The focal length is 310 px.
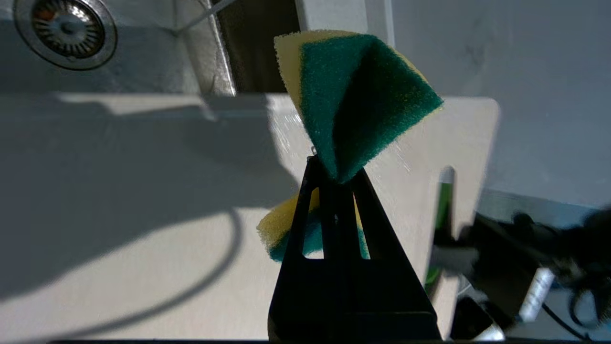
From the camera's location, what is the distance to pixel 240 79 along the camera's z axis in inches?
25.85

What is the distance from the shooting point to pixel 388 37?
0.576m

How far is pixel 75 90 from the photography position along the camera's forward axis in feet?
1.547

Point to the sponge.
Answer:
[355,102]
